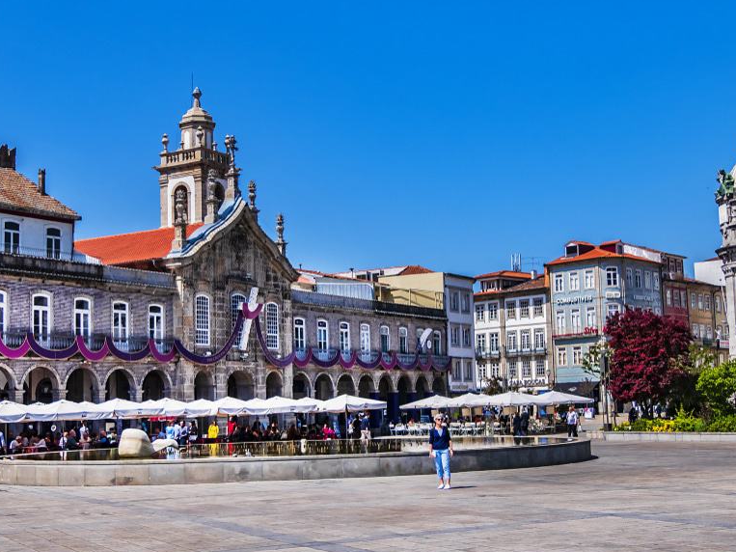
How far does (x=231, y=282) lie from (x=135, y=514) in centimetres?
3724

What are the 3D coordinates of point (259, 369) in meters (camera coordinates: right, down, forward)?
(-5.47, 4.71, 54.58)

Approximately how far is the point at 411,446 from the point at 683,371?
1515cm

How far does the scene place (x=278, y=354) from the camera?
56139 millimetres

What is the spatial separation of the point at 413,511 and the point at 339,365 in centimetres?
4366

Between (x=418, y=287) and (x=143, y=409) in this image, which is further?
(x=418, y=287)

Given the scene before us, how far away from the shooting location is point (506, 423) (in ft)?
164

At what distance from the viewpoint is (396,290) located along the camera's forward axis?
238 feet

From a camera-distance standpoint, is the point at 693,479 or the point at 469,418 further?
the point at 469,418

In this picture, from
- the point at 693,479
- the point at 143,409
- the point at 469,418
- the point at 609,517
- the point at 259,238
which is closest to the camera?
the point at 609,517

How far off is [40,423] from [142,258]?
12.3m

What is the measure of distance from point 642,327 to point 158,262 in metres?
22.8

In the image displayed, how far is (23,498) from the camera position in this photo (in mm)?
20386

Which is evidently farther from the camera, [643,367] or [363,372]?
[363,372]

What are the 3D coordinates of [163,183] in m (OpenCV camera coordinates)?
(-12.07, -5.44, 63.79)

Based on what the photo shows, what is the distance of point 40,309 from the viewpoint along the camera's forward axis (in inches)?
1753

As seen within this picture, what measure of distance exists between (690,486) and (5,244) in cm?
3381

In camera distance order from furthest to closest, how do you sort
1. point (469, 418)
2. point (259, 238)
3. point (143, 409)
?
point (469, 418)
point (259, 238)
point (143, 409)

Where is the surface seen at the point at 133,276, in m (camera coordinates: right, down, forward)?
(-10.57, 0.02, 48.70)

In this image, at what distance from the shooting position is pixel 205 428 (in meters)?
50.2

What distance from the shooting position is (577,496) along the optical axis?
18062 millimetres

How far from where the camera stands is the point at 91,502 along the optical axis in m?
19.2

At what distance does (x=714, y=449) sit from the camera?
34.0m
